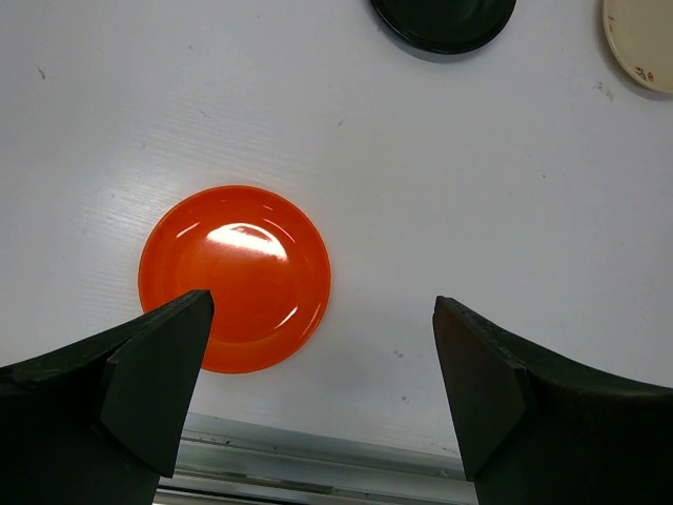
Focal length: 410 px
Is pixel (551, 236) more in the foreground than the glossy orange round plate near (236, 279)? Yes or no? no
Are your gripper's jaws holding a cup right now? No, they're empty.
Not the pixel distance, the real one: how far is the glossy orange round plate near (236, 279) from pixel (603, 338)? 358 millimeters
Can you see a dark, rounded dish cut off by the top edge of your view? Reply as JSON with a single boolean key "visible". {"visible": true}
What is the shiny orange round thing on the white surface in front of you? It is a glossy orange plate.
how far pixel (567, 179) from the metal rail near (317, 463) 356 millimeters
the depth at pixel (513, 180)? 392 millimeters
